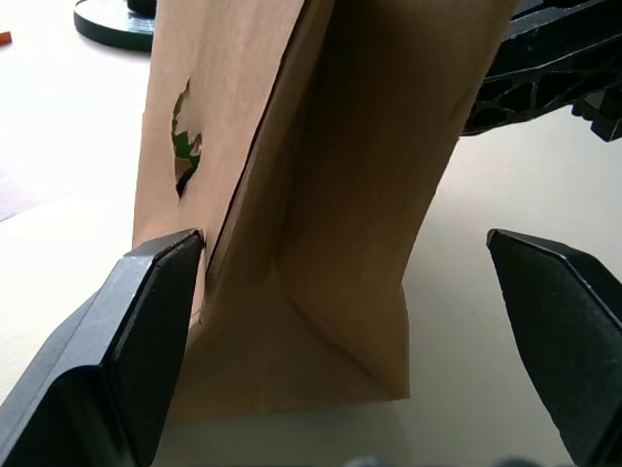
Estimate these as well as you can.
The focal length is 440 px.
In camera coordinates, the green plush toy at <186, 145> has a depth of 0.143 m.
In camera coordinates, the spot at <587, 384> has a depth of 0.070 m.
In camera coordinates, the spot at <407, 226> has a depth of 0.093 m.
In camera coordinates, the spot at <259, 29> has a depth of 0.086 m.
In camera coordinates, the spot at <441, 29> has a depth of 0.071 m.
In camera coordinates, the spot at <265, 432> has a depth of 0.135 m.
